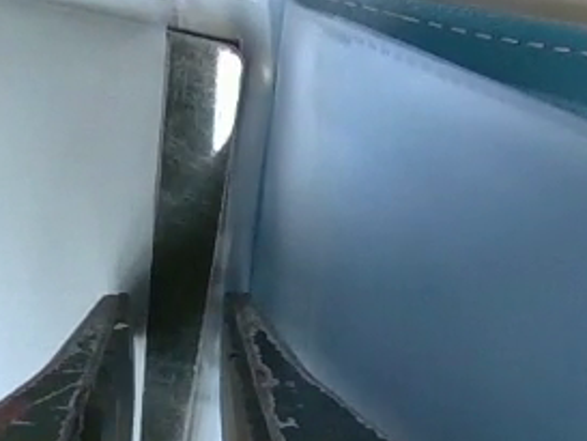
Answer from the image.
What depth would a depth sensor at the camera report for the spot at pixel column 54, row 431 in cm?
8.8
At what distance from the camera does the spot at pixel column 287, row 233 appear in cm?
13.5
Where along the depth axis is the spot at pixel column 530, row 414, counting from the camera in cm?
12.3
At what distance from the camera does the spot at pixel column 413, row 1 appear in cm?
12.2
How much distance lies between the spot at pixel column 413, row 1 and the spot at pixel column 61, row 89, point to point in cm?
5.3
From this vantage point, how far off is the spot at pixel column 61, row 89 in cm?
13.7
Depth to the spot at pixel column 196, row 198, please. [cm]
13.7
